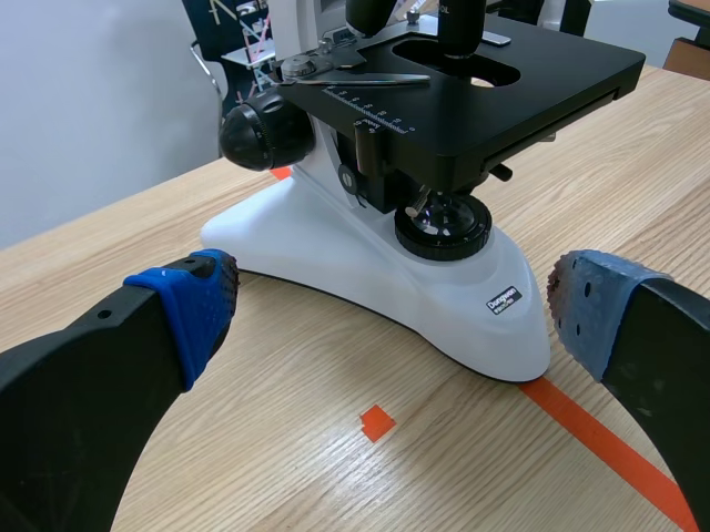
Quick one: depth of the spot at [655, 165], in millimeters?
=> 457mm.
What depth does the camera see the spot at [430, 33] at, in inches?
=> 10.3in.
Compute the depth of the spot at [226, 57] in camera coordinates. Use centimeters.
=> 113.1cm.
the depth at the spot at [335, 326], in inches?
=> 13.5in.
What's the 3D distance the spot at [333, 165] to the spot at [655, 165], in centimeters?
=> 36.4cm.
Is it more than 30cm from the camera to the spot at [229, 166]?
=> Yes.
